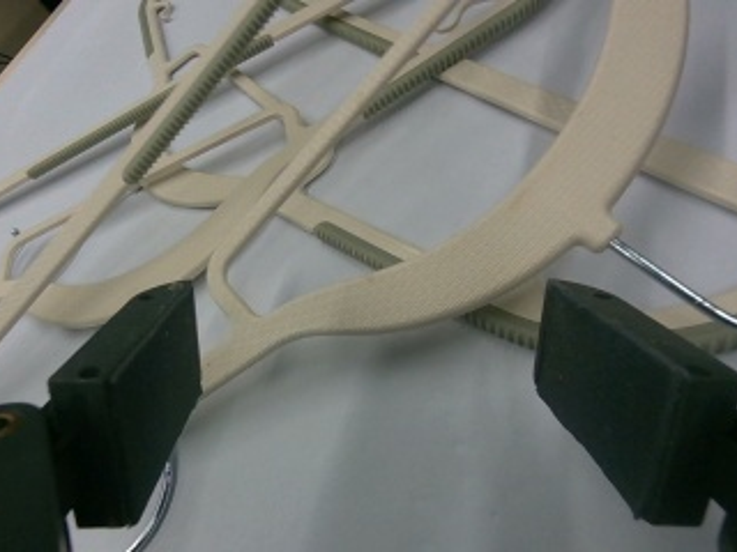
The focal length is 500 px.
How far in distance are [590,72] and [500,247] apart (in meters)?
0.101

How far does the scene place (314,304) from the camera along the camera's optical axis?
5.19 inches

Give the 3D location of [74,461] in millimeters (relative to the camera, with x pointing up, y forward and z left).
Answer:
(-26, 66, 41)

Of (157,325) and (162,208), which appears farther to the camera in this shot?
(162,208)

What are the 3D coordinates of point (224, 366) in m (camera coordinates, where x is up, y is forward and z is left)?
(-0.027, 0.147, 0.043)

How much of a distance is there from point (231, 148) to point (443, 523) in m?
0.171

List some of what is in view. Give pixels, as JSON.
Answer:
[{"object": "curved hanger shoulder", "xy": [487, 256]}, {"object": "wire hook", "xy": [696, 302]}]

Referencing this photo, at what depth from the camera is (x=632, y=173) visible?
0.111 metres

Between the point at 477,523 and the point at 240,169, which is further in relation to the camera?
the point at 240,169

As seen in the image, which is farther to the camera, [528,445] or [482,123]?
[482,123]

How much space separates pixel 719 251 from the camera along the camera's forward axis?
0.406 ft

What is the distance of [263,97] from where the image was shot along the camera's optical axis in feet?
0.739

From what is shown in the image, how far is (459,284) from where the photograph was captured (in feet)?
0.341

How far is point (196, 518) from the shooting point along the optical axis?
0.131 m

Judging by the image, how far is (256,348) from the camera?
144mm

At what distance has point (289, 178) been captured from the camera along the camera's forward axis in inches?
7.12

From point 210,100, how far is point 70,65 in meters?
0.177
